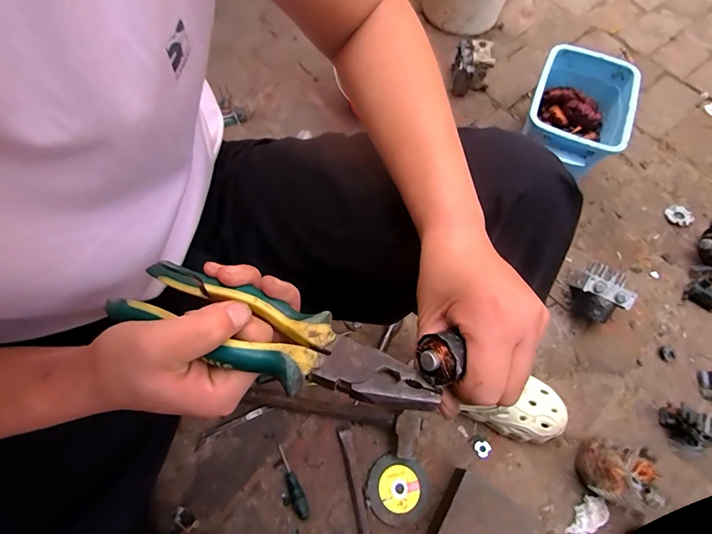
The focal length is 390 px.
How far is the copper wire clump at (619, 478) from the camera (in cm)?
60.5
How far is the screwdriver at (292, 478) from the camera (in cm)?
63.0
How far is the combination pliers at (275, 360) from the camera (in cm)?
22.0
